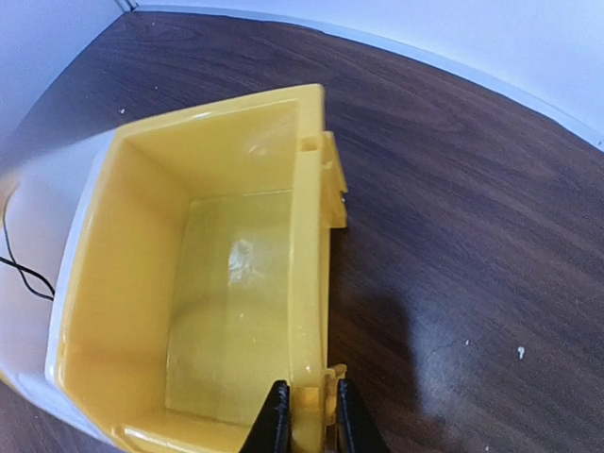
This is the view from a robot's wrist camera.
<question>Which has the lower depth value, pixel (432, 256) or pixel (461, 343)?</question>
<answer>pixel (461, 343)</answer>
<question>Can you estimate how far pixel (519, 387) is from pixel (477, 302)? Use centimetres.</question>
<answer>approx. 5.4 centimeters</answer>
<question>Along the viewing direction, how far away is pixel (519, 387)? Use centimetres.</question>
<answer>approx. 12.7 centimeters</answer>
